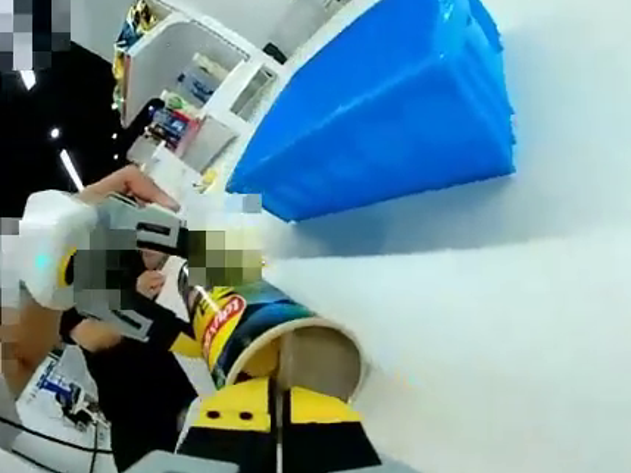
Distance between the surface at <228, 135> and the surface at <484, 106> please approx. 1.062 m
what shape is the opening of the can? Round
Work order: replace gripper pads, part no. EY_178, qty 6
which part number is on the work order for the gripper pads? The part number is EY_178.
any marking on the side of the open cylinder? Yes, there's a red oval logo with light lettering on a yellow patch.
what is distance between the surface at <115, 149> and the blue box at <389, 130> approx. 5.979 m
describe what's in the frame A gripper with yellow and black fingertips is at the rim of an open can on a white surface, with a blue bin beyond it and a person and another gripper at the left.
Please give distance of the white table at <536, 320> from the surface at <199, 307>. approx. 0.174 m
